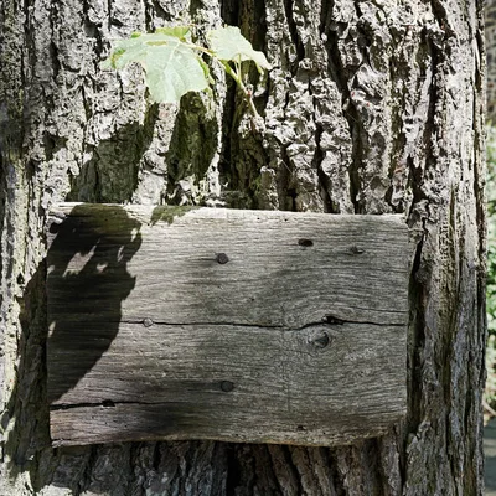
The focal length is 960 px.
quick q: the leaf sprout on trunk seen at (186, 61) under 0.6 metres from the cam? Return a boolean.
false
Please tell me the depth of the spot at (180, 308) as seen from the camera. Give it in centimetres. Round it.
approx. 86 centimetres
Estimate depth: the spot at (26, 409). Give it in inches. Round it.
approx. 34 inches
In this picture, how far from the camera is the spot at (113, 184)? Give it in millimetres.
approx. 879 millimetres
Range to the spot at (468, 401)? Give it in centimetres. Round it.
approx. 97 centimetres
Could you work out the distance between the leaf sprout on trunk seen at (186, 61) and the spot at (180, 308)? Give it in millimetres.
approx. 219 millimetres
